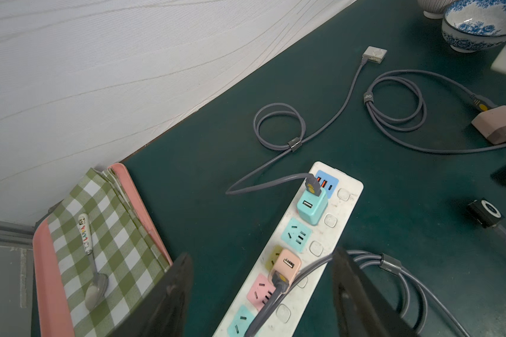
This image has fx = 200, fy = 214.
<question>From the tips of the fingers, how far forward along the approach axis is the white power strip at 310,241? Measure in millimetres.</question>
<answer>132</answer>
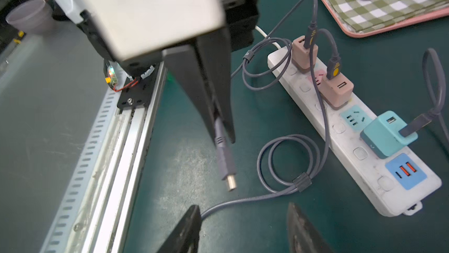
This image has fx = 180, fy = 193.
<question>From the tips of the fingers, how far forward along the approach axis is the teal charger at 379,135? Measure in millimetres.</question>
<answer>126</answer>
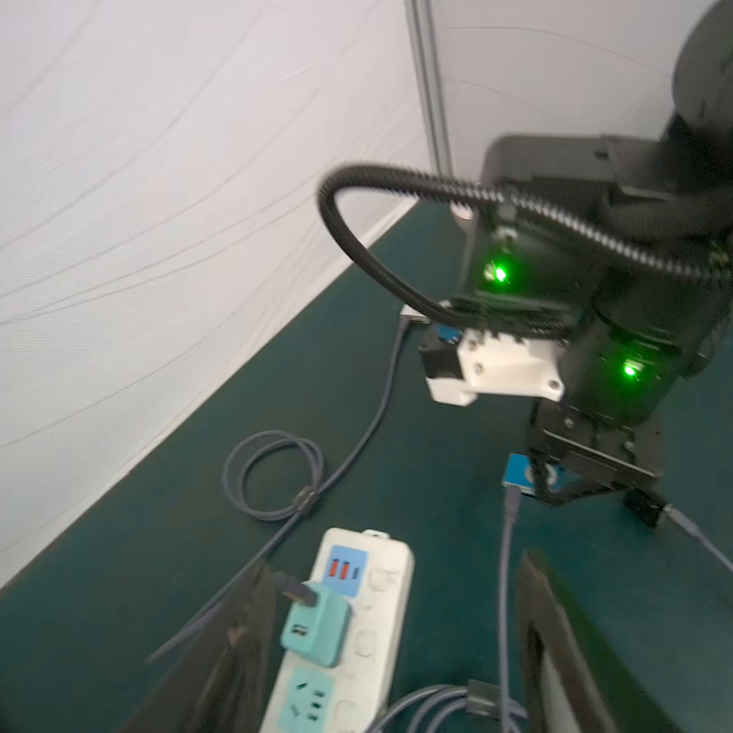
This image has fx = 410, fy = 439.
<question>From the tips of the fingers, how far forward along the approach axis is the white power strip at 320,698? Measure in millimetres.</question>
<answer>92</answer>
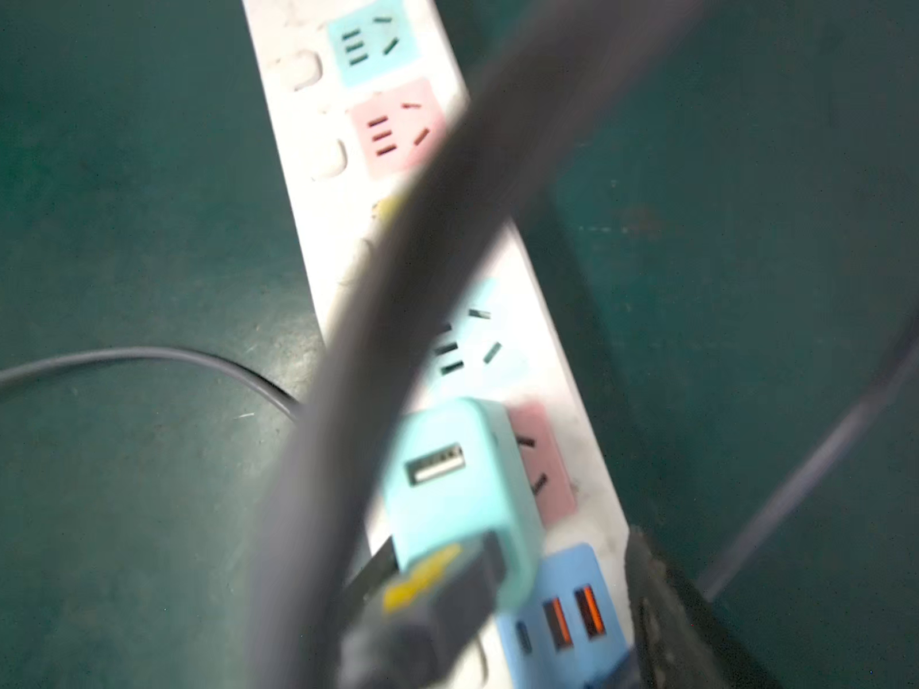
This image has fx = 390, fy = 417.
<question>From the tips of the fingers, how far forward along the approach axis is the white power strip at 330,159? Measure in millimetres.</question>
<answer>97</answer>
